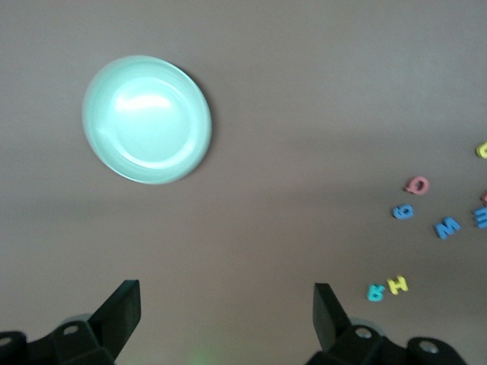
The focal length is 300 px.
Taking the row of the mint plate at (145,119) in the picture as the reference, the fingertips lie below it.
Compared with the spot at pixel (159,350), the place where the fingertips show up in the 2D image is higher.
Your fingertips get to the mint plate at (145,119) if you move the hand 16 centimeters left, 14 centimeters up and 34 centimeters forward.
